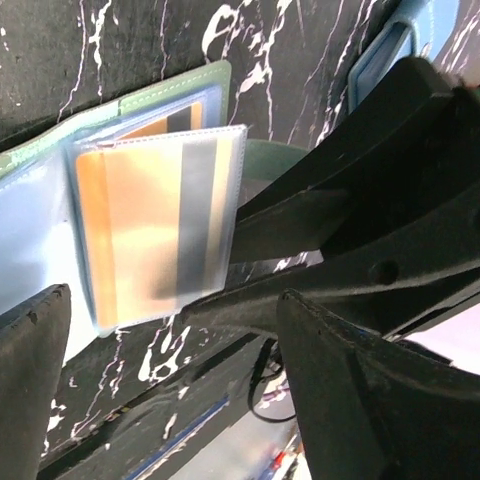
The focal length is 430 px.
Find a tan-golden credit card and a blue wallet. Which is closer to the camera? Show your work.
Tan-golden credit card: pixel (137, 235), depth: about 15.9 cm
Blue wallet: pixel (402, 35), depth: about 26.4 cm
Compare the depths: 15.9 < 26.4
Answer: tan-golden credit card
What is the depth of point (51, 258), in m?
0.149
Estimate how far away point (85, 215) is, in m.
0.147
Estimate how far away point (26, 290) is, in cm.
14.5
